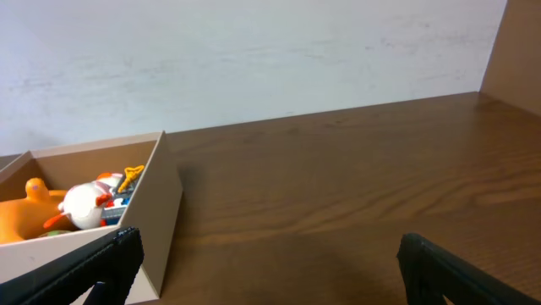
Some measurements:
How far to go forward till I'm level with the box seen at (68, 165)?
A) 53.6 centimeters B) 25.9 centimeters
Answer:
B)
Straight-line distance, gripper fingertips to the orange-yellow toy seen at (25, 213)?
A) 31.4 centimeters B) 16.7 centimeters
Answer:
A)
Give the lateral move that would center the gripper on the box seen at (68, 165).
A) 27.6 centimeters to the right B) 27.6 centimeters to the left
Answer:
B)
